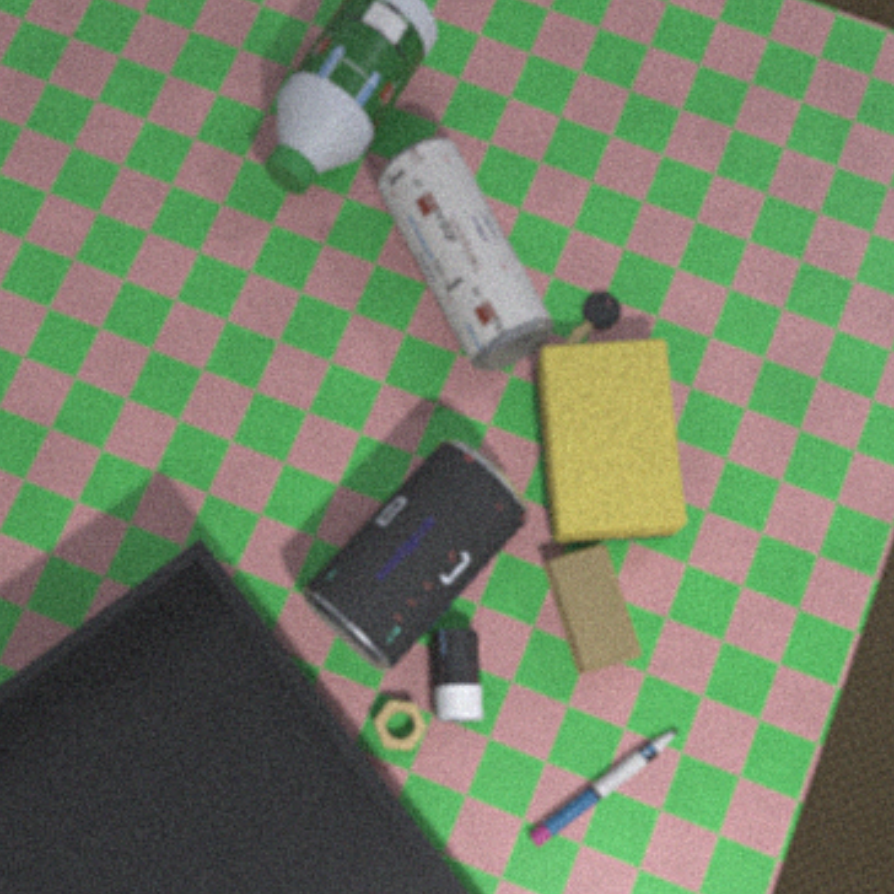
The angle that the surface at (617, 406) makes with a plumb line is 90 deg.
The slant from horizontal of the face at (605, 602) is 0 deg.
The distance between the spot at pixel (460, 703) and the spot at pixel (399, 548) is 9.4 centimetres.
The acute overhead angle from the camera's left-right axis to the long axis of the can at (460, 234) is 63 deg.
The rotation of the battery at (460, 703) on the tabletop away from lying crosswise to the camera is 87 deg.
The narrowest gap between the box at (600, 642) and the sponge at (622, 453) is 0.5 centimetres.
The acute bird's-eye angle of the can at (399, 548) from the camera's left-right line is 48 deg.
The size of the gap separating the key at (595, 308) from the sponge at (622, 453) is 1.0 centimetres.
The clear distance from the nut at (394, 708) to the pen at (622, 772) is 8.0 centimetres.
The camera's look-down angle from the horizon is 73 deg.
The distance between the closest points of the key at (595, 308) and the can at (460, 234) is 1.7 centimetres.
